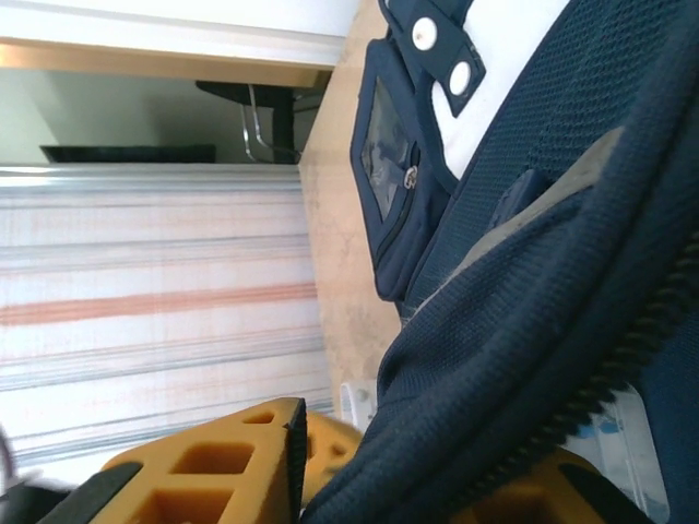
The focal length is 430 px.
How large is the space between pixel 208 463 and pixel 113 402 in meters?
0.75

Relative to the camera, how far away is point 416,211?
0.25 meters

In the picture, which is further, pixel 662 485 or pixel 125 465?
pixel 662 485

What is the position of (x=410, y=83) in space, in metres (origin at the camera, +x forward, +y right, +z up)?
(0.243, 0.036, 0.100)

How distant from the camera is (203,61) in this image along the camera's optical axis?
26.52 inches

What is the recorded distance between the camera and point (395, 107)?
26.9 cm

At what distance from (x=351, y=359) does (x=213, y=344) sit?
279 millimetres

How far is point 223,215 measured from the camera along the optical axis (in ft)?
2.78

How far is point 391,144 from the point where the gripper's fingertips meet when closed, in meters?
0.22

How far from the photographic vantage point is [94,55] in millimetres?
622

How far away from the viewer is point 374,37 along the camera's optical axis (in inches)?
19.24

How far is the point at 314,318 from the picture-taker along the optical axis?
0.84m

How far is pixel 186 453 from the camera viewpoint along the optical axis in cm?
6.8

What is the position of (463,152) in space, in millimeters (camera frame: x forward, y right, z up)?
(194, 53, 48)

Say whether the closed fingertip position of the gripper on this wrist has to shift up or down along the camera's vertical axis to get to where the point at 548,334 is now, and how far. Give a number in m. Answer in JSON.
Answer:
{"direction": "up", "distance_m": 0.025}

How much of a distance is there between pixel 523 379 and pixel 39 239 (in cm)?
87.7

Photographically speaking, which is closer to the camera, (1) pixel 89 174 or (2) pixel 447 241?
(2) pixel 447 241

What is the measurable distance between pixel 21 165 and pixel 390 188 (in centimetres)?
77.2

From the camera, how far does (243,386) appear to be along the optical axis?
0.77 metres

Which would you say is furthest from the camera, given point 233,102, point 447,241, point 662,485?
point 233,102

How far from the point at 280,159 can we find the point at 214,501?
3005mm

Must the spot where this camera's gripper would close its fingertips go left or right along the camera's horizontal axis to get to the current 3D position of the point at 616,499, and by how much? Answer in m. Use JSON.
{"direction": "right", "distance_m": 0.034}

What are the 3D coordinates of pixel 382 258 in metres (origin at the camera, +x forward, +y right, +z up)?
(0.304, 0.025, 0.001)

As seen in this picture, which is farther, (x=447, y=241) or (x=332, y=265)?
(x=332, y=265)

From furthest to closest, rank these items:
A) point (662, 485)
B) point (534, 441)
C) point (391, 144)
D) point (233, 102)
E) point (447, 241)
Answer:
1. point (233, 102)
2. point (391, 144)
3. point (447, 241)
4. point (662, 485)
5. point (534, 441)

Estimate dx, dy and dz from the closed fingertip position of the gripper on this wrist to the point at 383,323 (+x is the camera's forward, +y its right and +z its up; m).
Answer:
(0.420, 0.043, -0.043)

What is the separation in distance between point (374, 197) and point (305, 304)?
0.55m
